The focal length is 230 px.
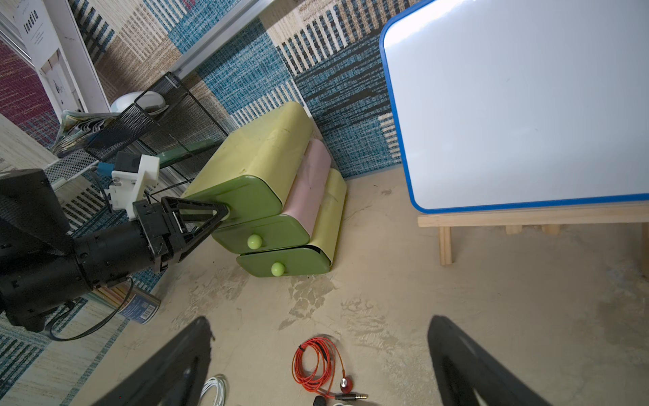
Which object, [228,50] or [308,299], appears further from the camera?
[228,50]

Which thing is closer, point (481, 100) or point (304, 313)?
point (481, 100)

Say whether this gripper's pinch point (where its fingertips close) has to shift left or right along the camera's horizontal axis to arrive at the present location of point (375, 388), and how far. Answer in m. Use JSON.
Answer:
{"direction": "right", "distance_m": 0.065}

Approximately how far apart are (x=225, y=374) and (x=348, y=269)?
269 mm

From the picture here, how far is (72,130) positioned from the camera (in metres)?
0.443

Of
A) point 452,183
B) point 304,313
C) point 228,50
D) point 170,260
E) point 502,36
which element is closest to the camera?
point 502,36

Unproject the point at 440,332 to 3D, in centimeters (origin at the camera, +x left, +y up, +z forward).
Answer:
(-4.6, -4.7, 8.7)

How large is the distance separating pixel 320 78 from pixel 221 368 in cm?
55.1

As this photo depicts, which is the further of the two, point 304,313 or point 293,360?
point 304,313

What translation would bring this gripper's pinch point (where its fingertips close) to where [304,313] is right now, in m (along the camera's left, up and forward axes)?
(0.029, -0.130, 0.296)

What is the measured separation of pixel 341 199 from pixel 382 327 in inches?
10.01

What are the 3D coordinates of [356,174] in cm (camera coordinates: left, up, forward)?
(-9.6, 6.8, 61.8)

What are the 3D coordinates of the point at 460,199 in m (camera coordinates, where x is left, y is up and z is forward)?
(-0.166, 0.002, 0.271)

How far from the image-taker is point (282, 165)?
0.359 metres

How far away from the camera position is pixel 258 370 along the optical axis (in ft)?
1.194

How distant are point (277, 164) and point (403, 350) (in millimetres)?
291

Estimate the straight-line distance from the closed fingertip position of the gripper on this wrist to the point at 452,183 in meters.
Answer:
0.242

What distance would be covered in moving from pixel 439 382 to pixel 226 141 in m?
0.483

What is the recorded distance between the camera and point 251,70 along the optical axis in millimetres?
510

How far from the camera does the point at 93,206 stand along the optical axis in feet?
2.262

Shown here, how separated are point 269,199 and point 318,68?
0.294 m

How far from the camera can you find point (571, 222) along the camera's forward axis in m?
0.216

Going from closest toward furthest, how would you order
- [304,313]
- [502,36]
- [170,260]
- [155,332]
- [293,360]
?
[502,36] → [170,260] → [293,360] → [304,313] → [155,332]

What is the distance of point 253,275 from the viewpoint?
0.527 m

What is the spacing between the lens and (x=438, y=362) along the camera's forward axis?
8.9 cm

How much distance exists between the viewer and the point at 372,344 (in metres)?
0.307

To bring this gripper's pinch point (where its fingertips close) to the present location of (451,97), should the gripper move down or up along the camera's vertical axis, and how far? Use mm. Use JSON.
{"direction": "up", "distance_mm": 151}
